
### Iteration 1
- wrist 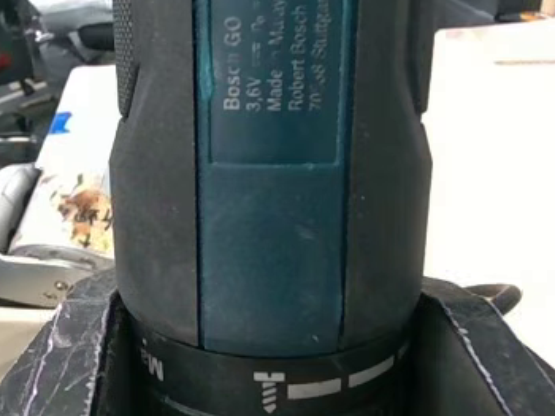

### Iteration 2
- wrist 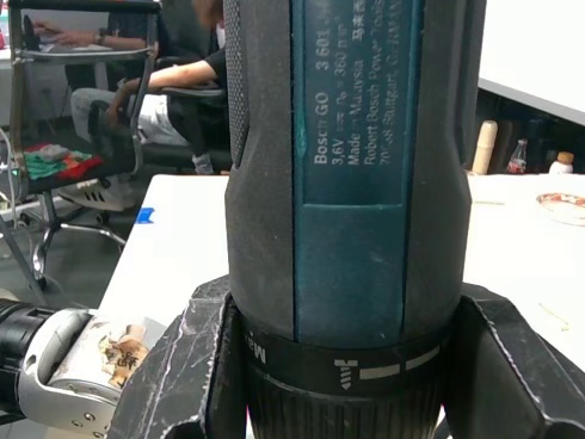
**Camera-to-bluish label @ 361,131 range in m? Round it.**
0.06 m

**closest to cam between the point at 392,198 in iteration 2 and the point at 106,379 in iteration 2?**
The point at 392,198 in iteration 2

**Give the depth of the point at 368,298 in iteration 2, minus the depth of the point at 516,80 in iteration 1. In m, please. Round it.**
-0.53 m

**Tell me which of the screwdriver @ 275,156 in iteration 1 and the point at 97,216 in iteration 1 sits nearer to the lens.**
The screwdriver @ 275,156 in iteration 1

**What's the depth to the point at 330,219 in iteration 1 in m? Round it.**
0.07 m

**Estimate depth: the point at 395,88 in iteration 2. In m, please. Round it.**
0.06 m

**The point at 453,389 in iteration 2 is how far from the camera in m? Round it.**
0.08 m

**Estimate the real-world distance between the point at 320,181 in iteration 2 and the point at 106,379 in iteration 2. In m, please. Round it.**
0.18 m

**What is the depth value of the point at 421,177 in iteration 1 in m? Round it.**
0.07 m

